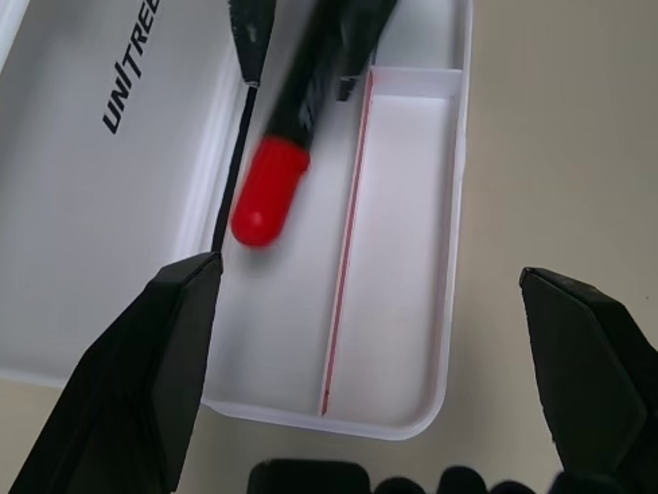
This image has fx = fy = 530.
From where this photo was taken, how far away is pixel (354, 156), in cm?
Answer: Depth: 20.9 centimetres.
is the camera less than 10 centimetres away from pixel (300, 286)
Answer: nope
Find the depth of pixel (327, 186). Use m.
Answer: Its depth is about 0.204 metres.
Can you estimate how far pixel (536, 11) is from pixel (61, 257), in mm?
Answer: About 210 millimetres.
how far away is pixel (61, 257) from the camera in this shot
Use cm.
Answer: It's about 14.3 centimetres away.
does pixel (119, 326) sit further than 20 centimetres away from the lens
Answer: nope
